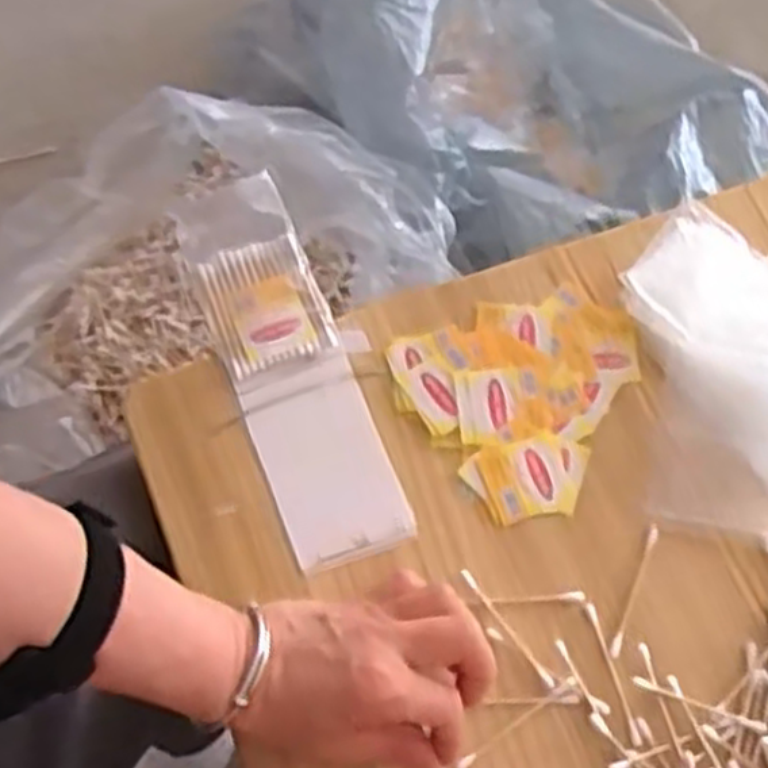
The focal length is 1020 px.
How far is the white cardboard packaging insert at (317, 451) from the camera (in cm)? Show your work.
Edge pixels: (310, 361), (389, 553)
True span ≈ 10.5 cm
Apparent span = √((389 − 310)² + (553 − 361)²) = 208 px
Depth = focal length × true span / apparent span = 1020 × 10.5 / 208 = 51.5 cm
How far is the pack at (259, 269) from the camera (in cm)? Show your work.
Edge pixels: (216, 183), (286, 375)
True span ≈ 10.9 cm
Apparent span = √((286 − 216)² + (375 − 183)²) = 204 px
Depth = focal length × true span / apparent span = 1020 × 10.9 / 204 = 54.5 cm
